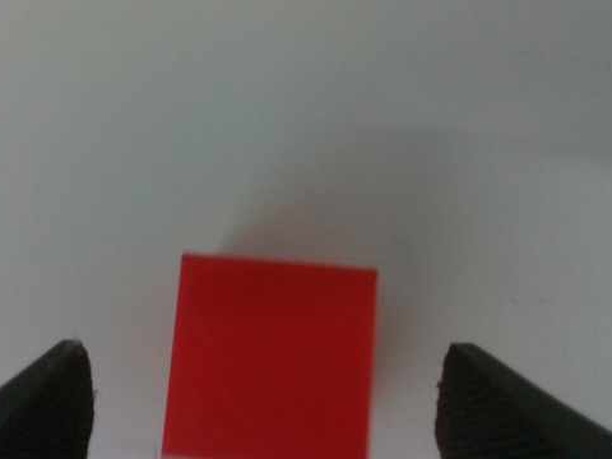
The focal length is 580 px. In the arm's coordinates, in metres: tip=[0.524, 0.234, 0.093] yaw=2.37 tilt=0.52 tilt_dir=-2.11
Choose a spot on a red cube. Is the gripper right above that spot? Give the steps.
Red cube: at (272, 355)
Where the gripper would land: (272, 371)
Error right in the image ≈ -0.001 m
Error up in the image ≈ 0.004 m
Image right, in the arm's axes = (cos(yaw), sin(yaw)) = (cos(2.37), sin(2.37)) = (-0.717, 0.697)
Image up, in the arm's axes = (-sin(yaw), cos(yaw)) = (-0.697, -0.717)
Move = error right × image right + error up × image up = -0.001 × (-0.717, 0.697) + 0.004 × (-0.697, -0.717) = (-0.002, -0.004) m
Goal = tip + move = (0.524, 0.234) + (-0.002, -0.004) = (0.522, 0.230) m
Distance to move = √((-0.002)² + (-0.004)²) = 0.004 m
Lined up (within 0.02 m)? 0.004 < 0.02, so yes
